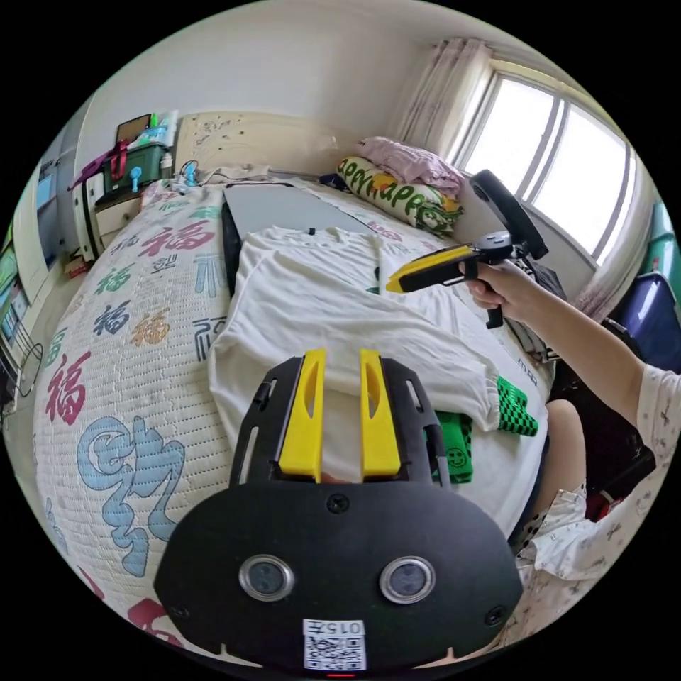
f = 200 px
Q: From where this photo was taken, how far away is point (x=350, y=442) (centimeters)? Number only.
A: 21.5
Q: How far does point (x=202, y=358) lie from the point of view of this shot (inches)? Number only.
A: 10.6
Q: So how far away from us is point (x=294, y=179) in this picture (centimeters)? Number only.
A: 168.0
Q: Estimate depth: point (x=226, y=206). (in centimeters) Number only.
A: 74.5
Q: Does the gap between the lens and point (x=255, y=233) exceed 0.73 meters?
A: No.
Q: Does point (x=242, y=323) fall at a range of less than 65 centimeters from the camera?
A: Yes.
